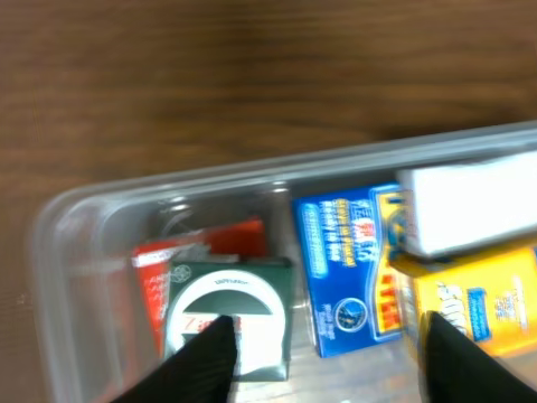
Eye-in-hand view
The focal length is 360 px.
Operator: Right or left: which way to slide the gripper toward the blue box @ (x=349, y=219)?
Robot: Right!
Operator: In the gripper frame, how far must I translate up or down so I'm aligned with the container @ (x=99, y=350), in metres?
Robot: It's 0.110 metres down.
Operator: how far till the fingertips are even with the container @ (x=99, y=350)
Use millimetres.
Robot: About 90 millimetres along the axis.
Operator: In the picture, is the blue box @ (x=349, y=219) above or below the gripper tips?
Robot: The blue box @ (x=349, y=219) appears above the gripper tips in the picture.
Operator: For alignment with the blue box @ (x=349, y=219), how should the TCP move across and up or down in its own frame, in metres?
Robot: Move 0.017 metres to the right and 0.034 metres down.
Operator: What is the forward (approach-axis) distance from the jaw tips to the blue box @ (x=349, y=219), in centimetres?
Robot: Still 12.2 centimetres.
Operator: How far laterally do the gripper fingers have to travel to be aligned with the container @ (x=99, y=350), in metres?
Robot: 0.139 metres to the left, approximately.
